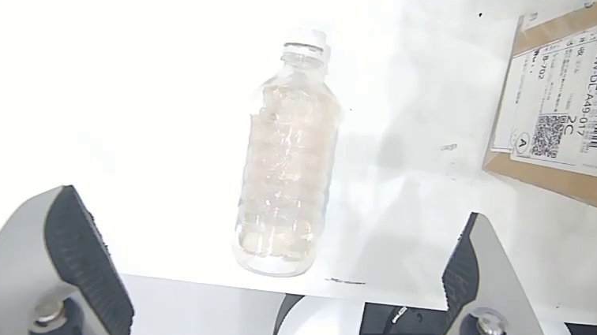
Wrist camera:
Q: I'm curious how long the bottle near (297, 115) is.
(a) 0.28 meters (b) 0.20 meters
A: b
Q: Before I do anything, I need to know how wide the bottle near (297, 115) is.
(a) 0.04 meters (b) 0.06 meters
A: b
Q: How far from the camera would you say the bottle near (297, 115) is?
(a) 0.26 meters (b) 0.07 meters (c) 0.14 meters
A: a
